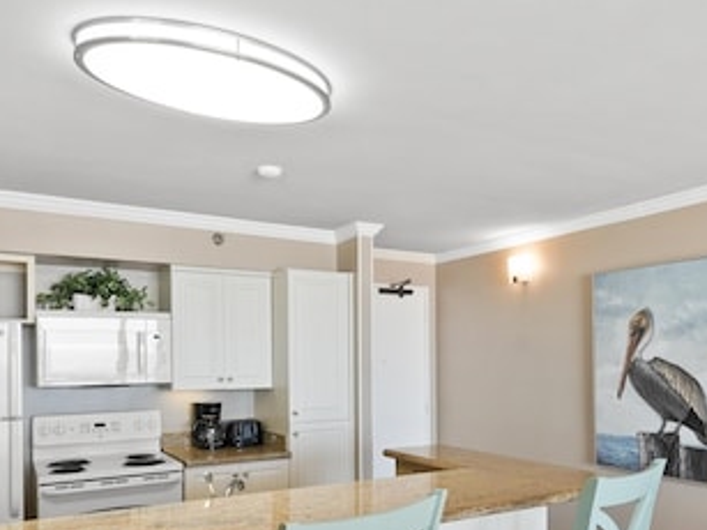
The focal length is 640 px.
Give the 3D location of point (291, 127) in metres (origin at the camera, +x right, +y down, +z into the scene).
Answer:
(-0.25, -0.53, 2.64)

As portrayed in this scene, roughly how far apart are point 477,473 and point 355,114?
140 cm

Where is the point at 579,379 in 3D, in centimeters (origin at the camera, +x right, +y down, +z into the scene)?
(143, 74, 397)

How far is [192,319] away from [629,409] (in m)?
2.68

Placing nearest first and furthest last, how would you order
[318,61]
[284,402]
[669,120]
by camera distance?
[318,61] < [669,120] < [284,402]

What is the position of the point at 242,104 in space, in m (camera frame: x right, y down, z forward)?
(-0.36, -0.50, 2.13)

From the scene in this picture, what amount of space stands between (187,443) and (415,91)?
286 centimetres

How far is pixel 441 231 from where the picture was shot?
4.53 metres

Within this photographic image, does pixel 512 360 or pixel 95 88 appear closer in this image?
pixel 95 88

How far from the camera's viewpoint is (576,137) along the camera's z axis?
2.70 metres

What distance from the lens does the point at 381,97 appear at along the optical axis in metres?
2.33

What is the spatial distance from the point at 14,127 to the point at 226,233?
1.76 m

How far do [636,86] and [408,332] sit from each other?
10.6 ft

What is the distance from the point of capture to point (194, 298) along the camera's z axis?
402 cm

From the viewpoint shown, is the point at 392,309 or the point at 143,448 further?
the point at 392,309

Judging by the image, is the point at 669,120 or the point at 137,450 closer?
the point at 669,120

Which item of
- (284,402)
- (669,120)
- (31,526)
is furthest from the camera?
(284,402)

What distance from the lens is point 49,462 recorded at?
357 cm

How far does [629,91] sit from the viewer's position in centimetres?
226

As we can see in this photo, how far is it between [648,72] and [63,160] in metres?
2.41

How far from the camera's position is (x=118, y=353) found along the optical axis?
147 inches

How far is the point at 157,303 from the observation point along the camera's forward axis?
13.8 feet

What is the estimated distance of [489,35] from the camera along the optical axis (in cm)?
190
